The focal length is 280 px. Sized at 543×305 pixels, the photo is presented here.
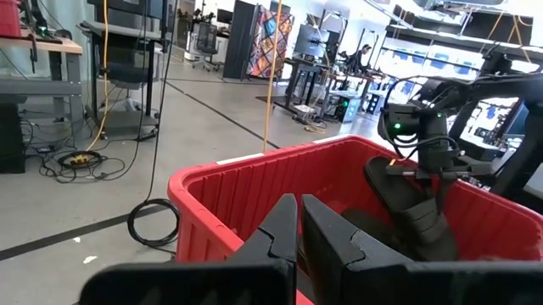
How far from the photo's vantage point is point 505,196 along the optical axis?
62.5 centimetres

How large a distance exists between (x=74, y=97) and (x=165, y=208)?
4.460 ft

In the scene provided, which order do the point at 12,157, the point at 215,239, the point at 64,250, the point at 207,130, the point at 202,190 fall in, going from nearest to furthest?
1. the point at 215,239
2. the point at 202,190
3. the point at 64,250
4. the point at 12,157
5. the point at 207,130

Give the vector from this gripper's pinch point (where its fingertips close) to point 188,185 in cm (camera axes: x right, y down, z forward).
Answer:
(-12.0, 2.0, 24.6)

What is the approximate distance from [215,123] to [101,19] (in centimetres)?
154.3

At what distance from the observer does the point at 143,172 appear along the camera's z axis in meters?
2.21

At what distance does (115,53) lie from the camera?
7.847 ft

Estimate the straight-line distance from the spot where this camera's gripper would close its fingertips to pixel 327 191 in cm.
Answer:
60.4

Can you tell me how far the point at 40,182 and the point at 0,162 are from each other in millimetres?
289

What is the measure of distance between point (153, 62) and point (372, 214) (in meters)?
2.63

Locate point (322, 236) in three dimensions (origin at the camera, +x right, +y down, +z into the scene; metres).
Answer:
(0.013, 0.022, 0.074)

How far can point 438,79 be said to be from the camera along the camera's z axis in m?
0.54

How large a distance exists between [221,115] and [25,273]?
2759 millimetres

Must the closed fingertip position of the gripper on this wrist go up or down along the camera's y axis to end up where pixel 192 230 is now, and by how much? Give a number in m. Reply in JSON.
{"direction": "down", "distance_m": 0.071}

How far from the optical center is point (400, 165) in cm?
57.7

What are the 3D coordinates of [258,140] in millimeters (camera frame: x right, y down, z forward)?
(-183, -178, 3264)

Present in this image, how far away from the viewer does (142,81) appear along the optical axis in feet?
8.69

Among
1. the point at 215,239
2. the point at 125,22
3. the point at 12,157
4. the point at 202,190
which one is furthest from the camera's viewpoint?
the point at 125,22

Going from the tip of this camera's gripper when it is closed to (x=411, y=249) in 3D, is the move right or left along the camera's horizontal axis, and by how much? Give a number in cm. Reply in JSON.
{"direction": "right", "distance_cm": 26.3}

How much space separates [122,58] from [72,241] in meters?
1.68

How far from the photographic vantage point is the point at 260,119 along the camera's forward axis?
3954 millimetres

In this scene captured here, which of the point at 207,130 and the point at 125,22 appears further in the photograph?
the point at 207,130

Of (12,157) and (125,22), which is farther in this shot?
(125,22)

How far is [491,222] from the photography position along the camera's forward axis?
52.2cm

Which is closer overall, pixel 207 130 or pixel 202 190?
pixel 202 190

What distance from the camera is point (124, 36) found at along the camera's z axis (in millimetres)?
2379

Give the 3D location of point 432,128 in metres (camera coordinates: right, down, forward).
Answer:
(0.308, -0.052, 0.530)
